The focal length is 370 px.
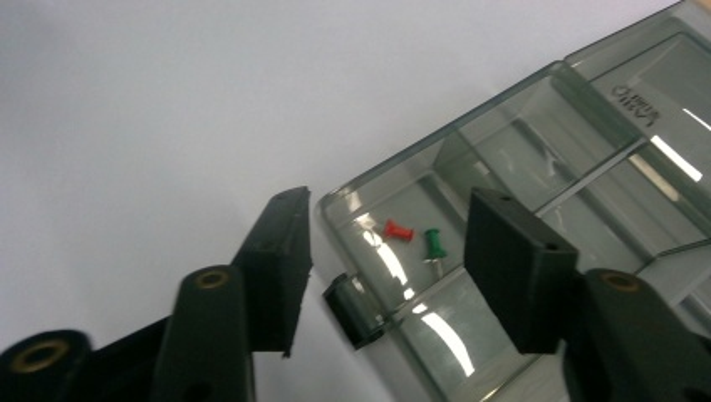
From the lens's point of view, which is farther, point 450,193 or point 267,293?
point 450,193

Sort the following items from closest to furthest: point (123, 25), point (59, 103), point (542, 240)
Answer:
point (542, 240) < point (59, 103) < point (123, 25)

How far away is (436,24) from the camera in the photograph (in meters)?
0.220

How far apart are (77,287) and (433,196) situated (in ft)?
0.539

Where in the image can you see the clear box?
[539, 151]

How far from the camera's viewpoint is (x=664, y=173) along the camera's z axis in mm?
149

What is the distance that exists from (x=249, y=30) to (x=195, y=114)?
6.2 cm

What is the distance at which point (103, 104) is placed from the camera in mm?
190

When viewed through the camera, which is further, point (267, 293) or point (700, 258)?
point (700, 258)

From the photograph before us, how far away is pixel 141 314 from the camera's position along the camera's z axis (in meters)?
0.154

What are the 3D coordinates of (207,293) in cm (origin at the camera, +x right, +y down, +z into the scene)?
(-2.6, 1.6, 6.4)

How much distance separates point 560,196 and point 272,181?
0.434 feet

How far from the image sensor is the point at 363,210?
173mm

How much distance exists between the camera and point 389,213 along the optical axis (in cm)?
17.3

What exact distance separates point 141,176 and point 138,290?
55mm

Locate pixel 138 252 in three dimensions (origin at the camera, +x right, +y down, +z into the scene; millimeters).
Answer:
(-97, 23, 163)

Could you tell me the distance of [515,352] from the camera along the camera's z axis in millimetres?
153

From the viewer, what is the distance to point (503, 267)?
80 mm
